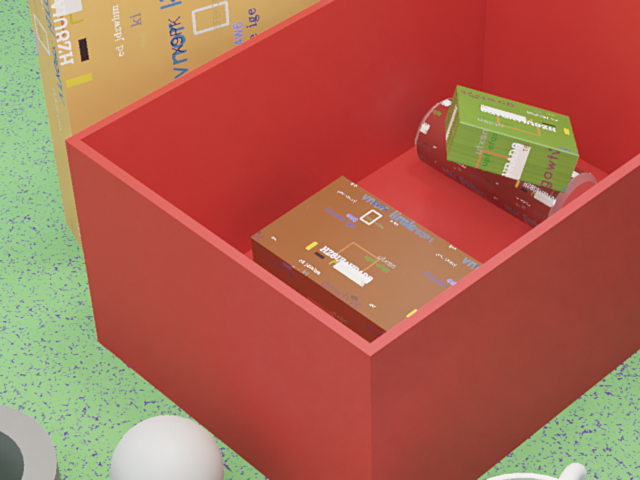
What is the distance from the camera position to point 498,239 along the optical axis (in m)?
1.167

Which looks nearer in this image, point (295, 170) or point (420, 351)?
point (420, 351)

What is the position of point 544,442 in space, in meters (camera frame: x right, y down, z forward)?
(0.139, 0.126, 1.026)

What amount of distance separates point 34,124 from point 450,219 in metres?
0.342

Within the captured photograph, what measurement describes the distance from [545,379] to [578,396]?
55mm

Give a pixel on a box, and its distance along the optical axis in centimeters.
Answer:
(510, 139), 108.2 centimeters

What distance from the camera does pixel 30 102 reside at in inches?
51.66

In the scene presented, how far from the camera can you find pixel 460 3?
1.205 m

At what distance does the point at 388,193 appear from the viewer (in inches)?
47.60

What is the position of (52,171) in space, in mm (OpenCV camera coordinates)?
(-201, -52, 1245)

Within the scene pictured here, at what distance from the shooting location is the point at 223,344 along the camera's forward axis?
0.967 metres

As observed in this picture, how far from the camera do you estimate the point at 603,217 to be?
95.9 centimetres

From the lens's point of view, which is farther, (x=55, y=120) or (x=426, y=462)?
(x=55, y=120)

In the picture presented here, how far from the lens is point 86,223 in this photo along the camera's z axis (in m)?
1.028

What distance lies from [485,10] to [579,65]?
3.56 inches

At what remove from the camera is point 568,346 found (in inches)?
39.65

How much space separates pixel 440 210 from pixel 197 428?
30.7cm

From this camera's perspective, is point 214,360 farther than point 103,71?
No
